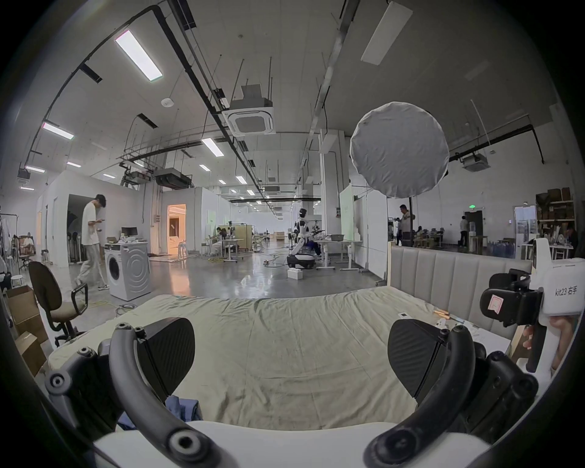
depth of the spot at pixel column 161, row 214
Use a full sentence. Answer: The spot at pixel column 161, row 214 has a depth from the camera of 20.2 feet.
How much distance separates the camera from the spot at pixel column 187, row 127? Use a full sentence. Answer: From the viewpoint of this photo, the spot at pixel column 187, row 127 is 16.0 feet away.
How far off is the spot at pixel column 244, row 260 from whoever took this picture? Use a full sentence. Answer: The distance between the camera and the spot at pixel column 244, row 260 comes out to 18.5 feet.
